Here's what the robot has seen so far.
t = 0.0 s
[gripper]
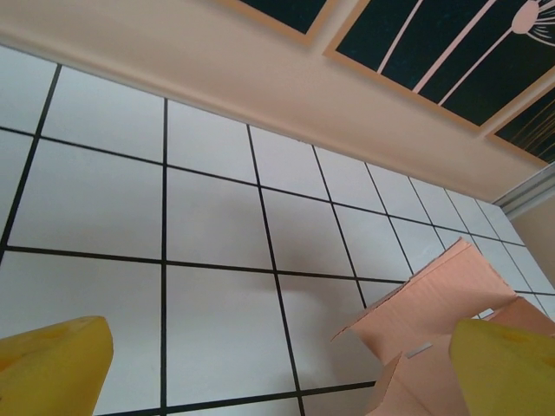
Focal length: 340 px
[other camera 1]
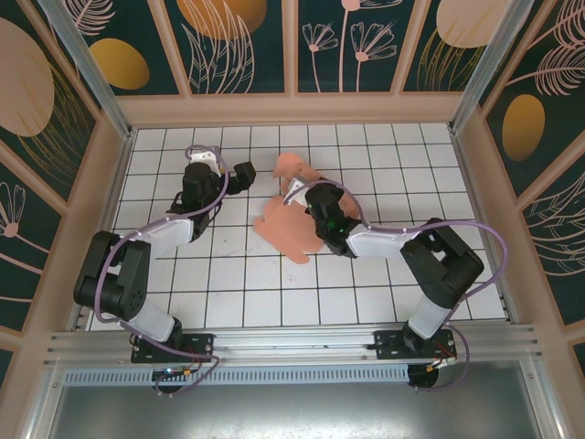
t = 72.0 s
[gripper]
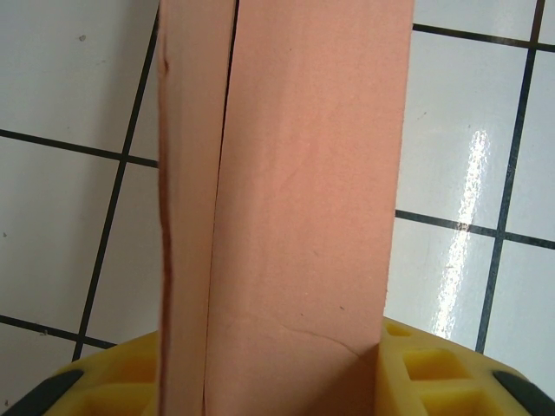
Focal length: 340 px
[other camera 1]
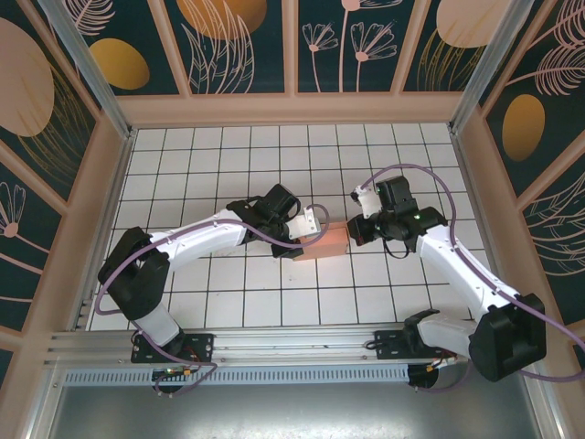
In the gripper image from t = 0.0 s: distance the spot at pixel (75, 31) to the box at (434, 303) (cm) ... 39.7
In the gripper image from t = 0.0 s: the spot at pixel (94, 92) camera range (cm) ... 32.4
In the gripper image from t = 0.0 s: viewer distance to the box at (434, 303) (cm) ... 20.7
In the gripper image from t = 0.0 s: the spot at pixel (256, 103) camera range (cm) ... 43.7
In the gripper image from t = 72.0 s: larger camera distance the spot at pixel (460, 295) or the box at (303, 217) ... spot at pixel (460, 295)
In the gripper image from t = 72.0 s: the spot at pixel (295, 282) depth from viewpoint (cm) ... 7.0
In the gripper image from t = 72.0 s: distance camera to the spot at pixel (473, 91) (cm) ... 17.6
